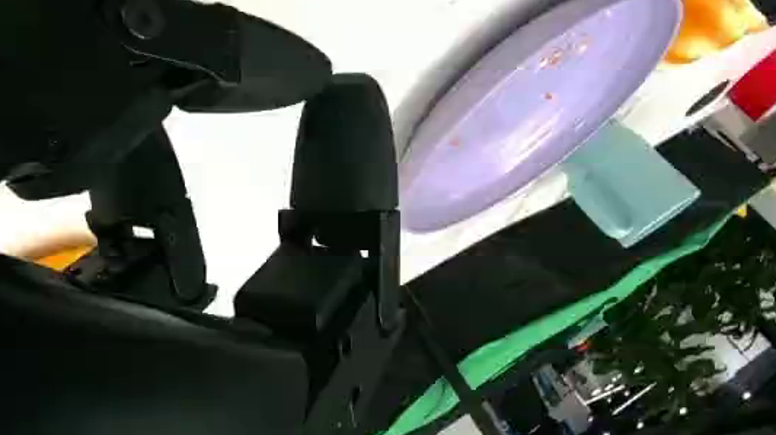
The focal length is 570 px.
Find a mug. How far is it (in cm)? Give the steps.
Position in the image: (632, 185)
Edges: (588, 218), (658, 154)
Apparent size = √((658 - 588)² + (218 - 154)²) = 95 px
Actual size ≈ 8.2 cm
Distance = focal length × actual size / apparent size = 570 × 8.2 / 95 = 49.2 cm
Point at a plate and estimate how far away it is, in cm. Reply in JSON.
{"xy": [537, 101], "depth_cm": 36.7}
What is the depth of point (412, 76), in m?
0.266
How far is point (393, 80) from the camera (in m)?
0.261
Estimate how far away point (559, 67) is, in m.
0.340
